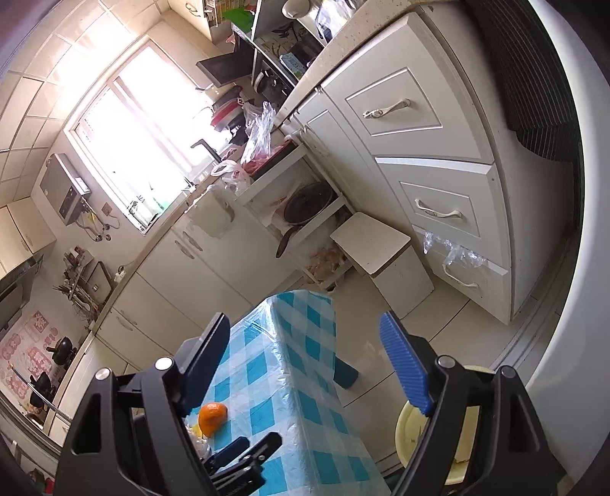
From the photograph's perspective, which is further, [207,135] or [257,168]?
[207,135]

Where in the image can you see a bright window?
[140, 126]

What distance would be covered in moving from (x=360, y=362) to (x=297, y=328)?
0.35m

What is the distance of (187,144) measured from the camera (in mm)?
1465

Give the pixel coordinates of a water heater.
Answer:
(63,190)

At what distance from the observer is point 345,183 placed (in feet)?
2.90

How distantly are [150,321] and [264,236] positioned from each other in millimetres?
939

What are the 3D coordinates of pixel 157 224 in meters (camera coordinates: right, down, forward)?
(-1.139, -0.245, 1.546)

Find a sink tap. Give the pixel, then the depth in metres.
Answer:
(206,149), 1.359 metres

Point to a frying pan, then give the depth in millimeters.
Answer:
[305, 208], 1055 millimeters

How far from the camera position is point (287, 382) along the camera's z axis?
0.34 meters

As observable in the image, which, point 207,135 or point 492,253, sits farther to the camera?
point 207,135

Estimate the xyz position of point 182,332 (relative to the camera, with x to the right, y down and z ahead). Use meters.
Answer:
(-0.792, 0.494, 1.311)

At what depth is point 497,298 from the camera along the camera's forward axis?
15.80 inches

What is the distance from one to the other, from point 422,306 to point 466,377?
782 mm

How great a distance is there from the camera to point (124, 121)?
4.045 feet

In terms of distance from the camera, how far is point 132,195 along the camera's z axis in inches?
57.73

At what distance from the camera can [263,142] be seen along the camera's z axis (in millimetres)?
898

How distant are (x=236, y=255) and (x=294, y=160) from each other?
0.59 m

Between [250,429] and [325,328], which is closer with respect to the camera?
[250,429]

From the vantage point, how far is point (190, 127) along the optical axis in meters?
1.43
